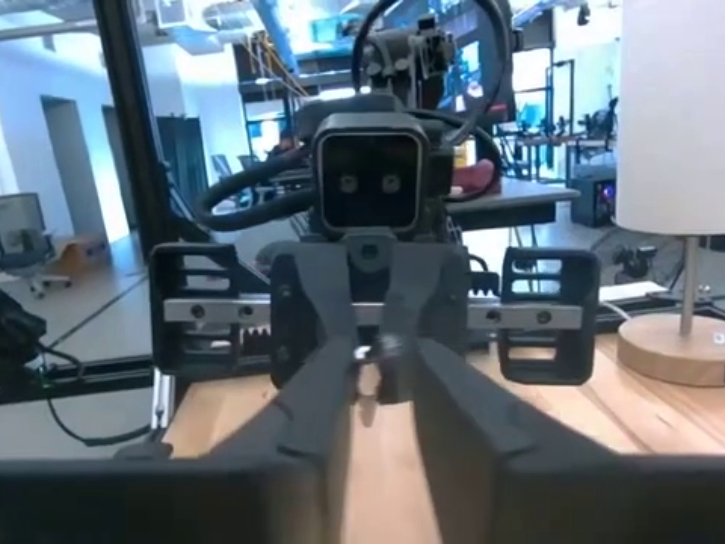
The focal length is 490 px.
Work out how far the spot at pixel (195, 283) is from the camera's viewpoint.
20.7 cm
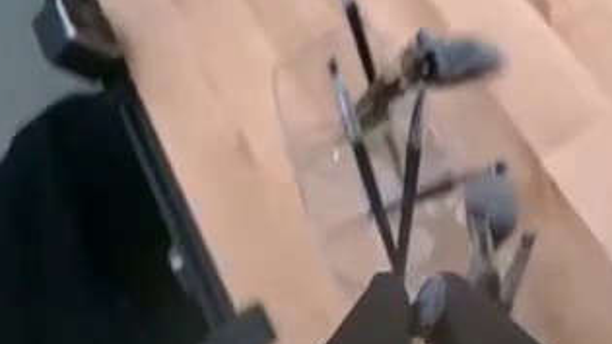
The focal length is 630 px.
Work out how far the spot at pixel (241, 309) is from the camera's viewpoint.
38.8 cm
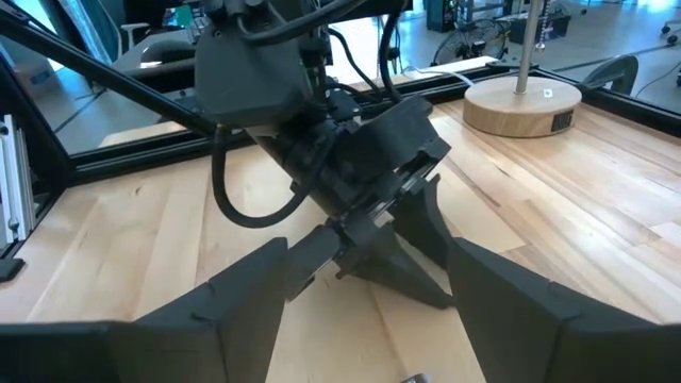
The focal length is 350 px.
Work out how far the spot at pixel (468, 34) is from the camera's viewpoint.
288.7 cm
